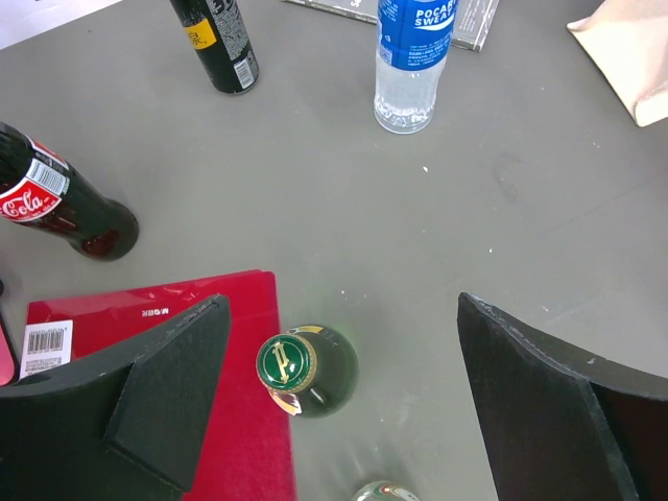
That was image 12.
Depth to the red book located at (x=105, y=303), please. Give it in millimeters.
390
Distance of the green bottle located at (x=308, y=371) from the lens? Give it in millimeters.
191
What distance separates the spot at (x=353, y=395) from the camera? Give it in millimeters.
356
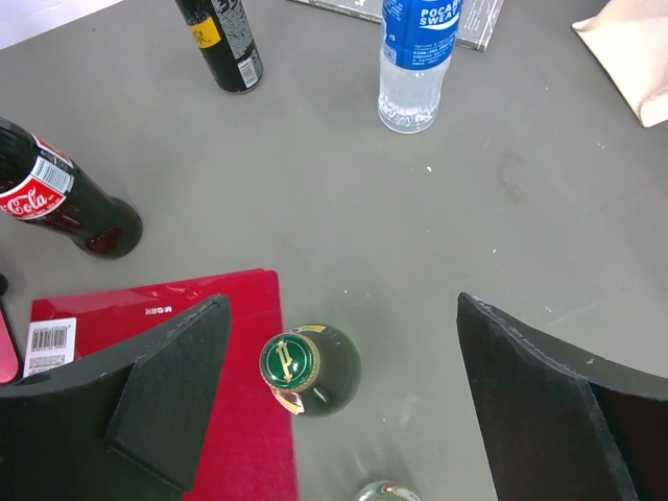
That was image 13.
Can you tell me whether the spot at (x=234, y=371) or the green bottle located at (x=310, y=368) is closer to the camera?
green bottle located at (x=310, y=368)
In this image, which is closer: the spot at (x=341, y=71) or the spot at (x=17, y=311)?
spot at (x=17, y=311)
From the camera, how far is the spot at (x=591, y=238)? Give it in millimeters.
391
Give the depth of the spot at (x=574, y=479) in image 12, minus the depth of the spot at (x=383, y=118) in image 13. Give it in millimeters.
-361
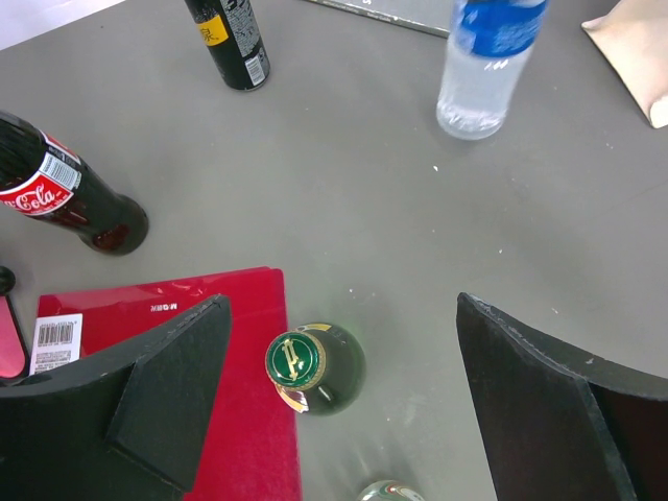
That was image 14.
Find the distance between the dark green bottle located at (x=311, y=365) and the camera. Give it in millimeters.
190
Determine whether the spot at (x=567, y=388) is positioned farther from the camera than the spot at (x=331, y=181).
no
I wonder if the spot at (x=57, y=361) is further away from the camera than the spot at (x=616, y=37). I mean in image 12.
no
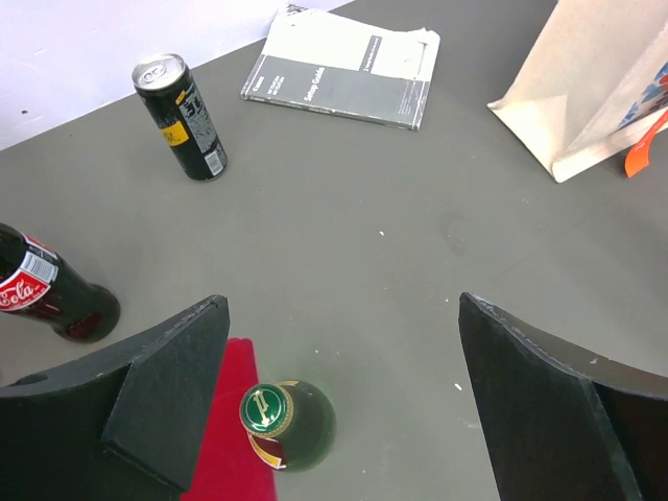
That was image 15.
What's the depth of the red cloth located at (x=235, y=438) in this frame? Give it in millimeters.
377
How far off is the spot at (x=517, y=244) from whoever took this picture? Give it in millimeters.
466
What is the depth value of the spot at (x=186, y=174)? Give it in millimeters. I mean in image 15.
524
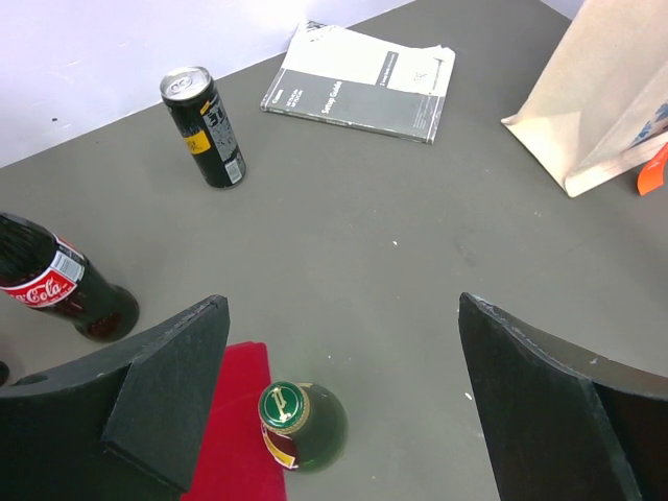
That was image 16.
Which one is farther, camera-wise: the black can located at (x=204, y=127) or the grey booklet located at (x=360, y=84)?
grey booklet
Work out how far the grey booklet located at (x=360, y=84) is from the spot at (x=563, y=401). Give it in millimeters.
604
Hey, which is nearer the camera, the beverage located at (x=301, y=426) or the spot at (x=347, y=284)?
beverage located at (x=301, y=426)
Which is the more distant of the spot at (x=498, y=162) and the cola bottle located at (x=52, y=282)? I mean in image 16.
spot at (x=498, y=162)
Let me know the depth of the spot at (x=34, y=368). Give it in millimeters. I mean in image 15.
411
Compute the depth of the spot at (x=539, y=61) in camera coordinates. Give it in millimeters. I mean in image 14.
456
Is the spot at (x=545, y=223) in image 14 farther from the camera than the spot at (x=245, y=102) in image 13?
no
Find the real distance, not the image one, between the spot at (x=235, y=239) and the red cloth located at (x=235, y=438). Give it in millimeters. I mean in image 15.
215
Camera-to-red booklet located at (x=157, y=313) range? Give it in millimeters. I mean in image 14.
386
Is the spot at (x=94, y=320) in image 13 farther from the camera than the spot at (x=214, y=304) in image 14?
yes
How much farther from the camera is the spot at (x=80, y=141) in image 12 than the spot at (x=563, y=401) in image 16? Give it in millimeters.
377
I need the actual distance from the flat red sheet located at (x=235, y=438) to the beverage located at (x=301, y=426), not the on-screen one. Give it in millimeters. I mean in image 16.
190
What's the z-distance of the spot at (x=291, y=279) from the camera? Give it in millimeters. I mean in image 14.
393
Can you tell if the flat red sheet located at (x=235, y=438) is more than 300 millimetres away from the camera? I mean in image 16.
yes
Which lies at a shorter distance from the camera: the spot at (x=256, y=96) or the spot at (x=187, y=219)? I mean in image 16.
spot at (x=187, y=219)
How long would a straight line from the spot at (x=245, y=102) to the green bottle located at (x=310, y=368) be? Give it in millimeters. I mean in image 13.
361
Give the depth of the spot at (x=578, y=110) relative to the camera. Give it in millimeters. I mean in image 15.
469
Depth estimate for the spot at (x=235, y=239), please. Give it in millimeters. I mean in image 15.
477
